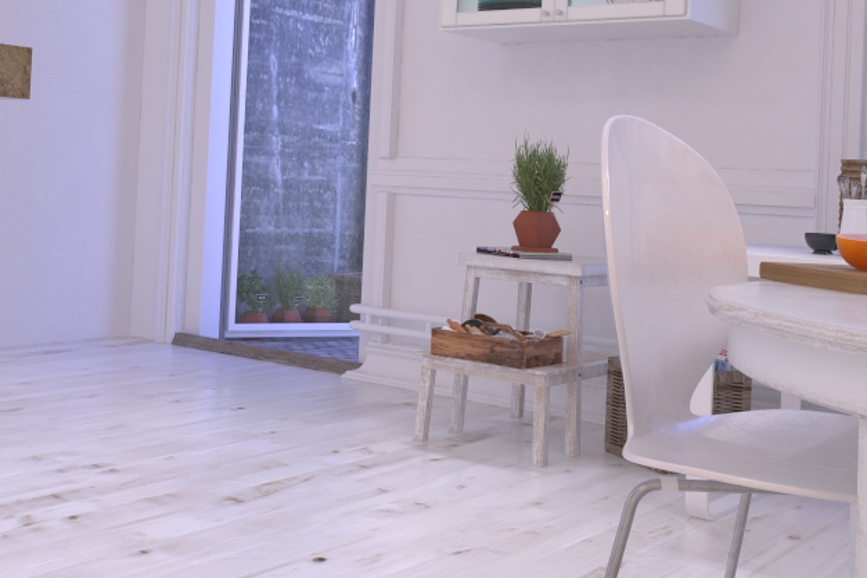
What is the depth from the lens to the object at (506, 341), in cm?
345.5
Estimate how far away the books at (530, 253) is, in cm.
368.7
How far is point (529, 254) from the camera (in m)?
3.680
